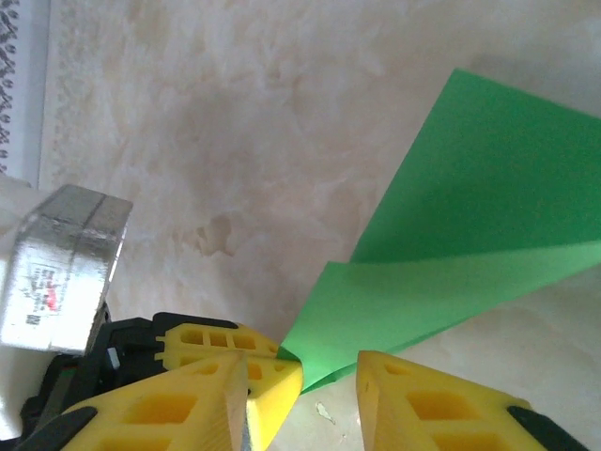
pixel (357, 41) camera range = 0.177 m.
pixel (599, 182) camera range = 0.106 m.
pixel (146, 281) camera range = 0.316 m.
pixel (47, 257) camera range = 0.102 m.
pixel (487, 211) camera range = 0.120 m.
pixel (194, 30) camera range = 0.282 m.
